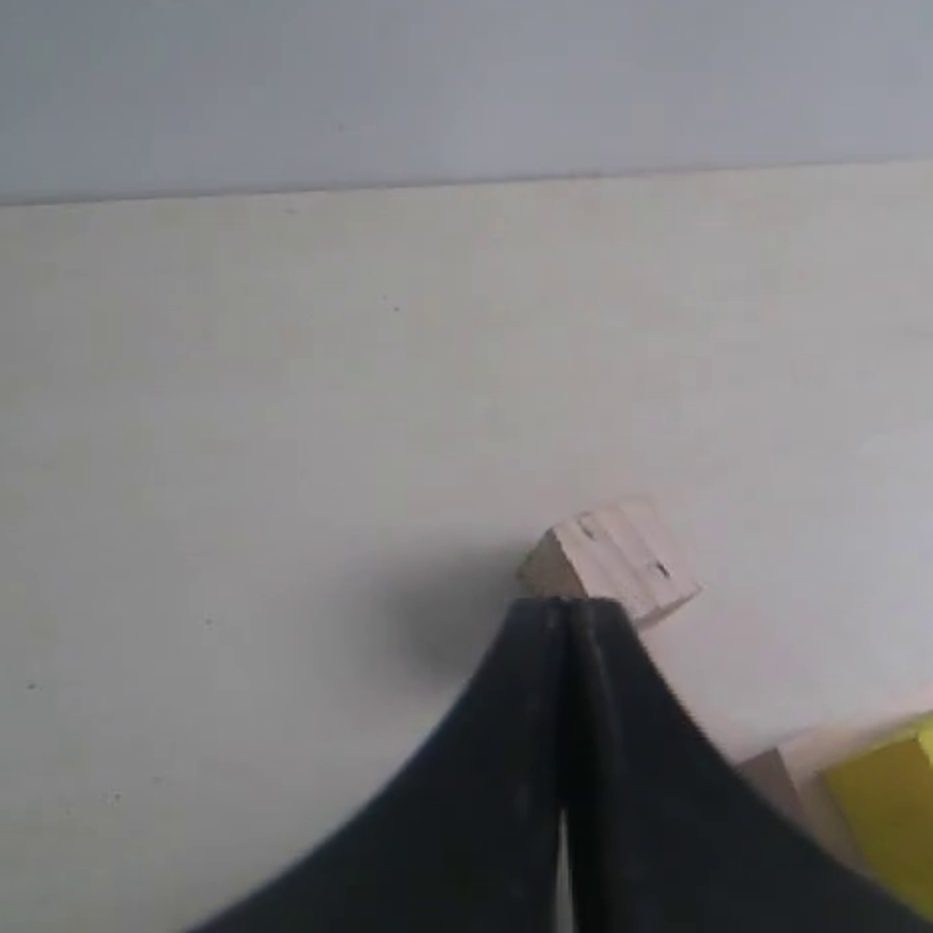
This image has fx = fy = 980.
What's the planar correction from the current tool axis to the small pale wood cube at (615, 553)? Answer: 1.9 centimeters to the right; 12.6 centimeters down
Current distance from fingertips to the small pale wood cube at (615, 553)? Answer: 28.8 centimeters
